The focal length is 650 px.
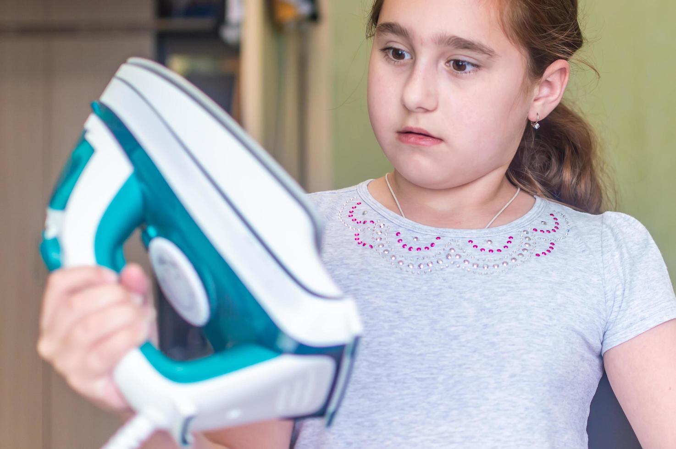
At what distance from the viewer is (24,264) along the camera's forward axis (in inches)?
71.6

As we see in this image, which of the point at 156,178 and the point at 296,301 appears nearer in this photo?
the point at 296,301

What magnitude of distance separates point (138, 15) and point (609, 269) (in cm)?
147

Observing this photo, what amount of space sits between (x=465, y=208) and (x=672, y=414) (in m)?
0.32

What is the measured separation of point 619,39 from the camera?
108cm

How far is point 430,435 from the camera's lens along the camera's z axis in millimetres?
668

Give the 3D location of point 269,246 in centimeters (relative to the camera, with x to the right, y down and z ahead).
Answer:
(-4, 1, 38)

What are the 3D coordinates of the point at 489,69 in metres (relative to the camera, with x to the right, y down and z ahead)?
(0.16, -0.16, 0.68)

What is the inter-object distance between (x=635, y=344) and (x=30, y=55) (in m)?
1.68

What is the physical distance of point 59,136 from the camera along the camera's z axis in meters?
1.80

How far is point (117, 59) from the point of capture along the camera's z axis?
1801 millimetres

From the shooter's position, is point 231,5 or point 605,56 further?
point 231,5

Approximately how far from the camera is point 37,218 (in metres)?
1.81

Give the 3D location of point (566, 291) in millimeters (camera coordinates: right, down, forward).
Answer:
(256, 75, 727)

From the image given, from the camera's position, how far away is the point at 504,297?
711mm

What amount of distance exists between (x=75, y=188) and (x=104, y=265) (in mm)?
65

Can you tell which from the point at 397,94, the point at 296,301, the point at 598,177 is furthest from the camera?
the point at 598,177

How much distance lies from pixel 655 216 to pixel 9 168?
5.28ft

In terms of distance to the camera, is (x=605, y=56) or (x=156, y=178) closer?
(x=156, y=178)

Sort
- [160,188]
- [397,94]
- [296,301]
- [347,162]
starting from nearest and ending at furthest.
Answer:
[296,301]
[160,188]
[397,94]
[347,162]

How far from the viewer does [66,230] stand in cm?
44

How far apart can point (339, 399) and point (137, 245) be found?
1524mm

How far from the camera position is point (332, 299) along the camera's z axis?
14.4 inches
